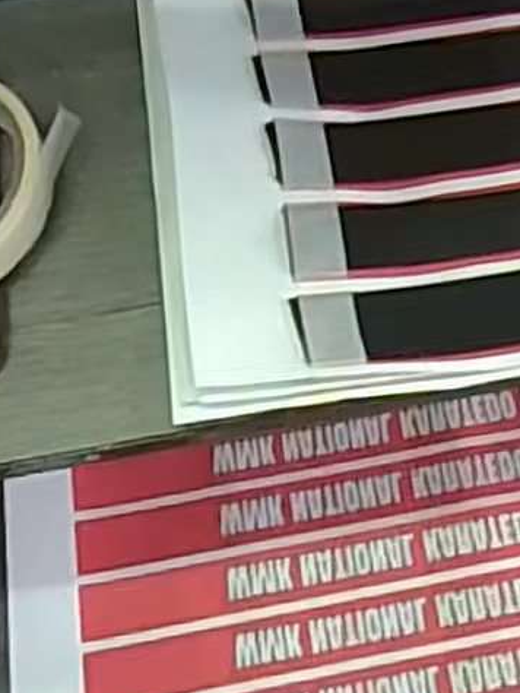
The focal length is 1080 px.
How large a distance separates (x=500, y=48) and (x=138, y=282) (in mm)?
170

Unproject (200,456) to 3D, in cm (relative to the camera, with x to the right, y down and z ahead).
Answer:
(-3.4, 6.3, 67.0)

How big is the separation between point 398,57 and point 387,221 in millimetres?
76

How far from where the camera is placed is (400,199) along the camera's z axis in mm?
383

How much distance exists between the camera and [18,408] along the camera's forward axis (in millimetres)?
384

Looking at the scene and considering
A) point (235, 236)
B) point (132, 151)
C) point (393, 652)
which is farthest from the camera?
point (393, 652)

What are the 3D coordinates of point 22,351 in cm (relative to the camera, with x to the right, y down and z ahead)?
(-8.2, 0.0, 39.2)

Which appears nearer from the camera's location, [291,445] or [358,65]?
[358,65]

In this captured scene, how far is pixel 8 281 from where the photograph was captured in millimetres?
405

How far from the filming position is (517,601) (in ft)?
2.053

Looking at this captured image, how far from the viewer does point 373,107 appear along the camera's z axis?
400mm

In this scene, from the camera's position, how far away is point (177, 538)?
656 millimetres

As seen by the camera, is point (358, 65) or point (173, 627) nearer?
point (358, 65)

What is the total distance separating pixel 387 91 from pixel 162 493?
333mm

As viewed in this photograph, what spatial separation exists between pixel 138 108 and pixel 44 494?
30.3cm

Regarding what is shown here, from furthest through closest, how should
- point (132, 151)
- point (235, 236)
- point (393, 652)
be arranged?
point (393, 652), point (132, 151), point (235, 236)

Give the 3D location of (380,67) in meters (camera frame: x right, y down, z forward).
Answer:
(0.046, -0.108, 0.408)

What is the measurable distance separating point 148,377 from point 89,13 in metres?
0.161

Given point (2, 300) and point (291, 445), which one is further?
point (291, 445)

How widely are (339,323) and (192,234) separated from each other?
5.9cm

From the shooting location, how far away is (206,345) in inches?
13.80

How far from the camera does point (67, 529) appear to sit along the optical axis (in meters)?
0.658

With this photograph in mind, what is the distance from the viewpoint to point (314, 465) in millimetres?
660
